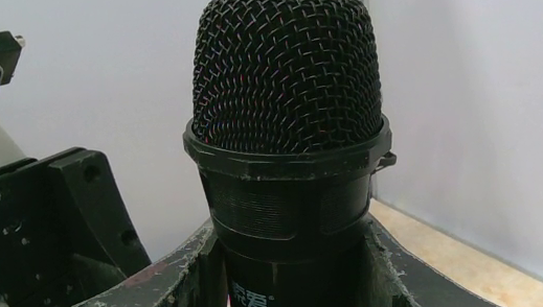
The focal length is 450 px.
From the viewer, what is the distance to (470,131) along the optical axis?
64.9 centimetres

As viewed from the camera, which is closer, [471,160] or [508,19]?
[508,19]

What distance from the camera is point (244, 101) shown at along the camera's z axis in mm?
98

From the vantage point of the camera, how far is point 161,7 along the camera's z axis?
0.66 m

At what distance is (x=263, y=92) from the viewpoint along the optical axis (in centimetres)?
9.6

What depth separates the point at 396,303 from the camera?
7.8cm

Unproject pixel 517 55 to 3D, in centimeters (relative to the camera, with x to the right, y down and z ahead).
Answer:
(31.6, -12.6, 55.7)

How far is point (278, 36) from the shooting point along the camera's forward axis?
9.4 cm

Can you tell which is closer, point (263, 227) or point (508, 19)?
point (263, 227)

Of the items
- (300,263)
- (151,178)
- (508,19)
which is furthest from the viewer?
(151,178)

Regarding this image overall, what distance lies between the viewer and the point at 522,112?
566 mm

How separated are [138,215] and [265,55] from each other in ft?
2.17

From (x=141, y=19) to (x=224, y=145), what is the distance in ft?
1.99

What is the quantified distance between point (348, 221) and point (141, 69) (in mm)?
609

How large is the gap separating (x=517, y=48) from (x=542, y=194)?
194 millimetres

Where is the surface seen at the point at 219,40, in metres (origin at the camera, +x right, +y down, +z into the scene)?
(-0.011, -0.024, 0.099)

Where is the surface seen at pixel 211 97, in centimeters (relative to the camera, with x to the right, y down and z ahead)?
(-1.3, -1.2, 10.2)

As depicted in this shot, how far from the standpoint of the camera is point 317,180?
99 mm

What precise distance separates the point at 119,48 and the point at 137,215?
9.86 inches

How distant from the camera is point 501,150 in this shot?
60.9 cm

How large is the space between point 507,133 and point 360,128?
0.58m

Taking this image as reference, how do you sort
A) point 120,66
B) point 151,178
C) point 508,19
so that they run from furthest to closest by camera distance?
point 151,178, point 120,66, point 508,19

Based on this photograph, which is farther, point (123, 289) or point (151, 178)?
point (151, 178)
